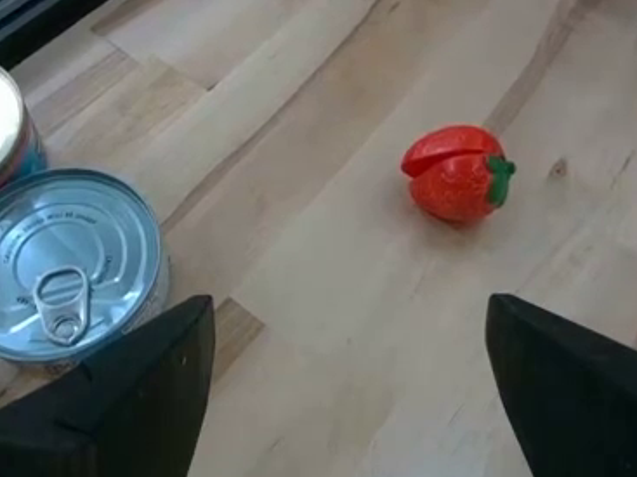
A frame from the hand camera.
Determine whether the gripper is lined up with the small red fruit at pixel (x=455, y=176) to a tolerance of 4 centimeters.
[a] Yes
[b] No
[b] No
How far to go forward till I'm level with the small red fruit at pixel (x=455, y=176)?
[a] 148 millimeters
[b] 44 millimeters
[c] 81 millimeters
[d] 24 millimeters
[a] 148 millimeters
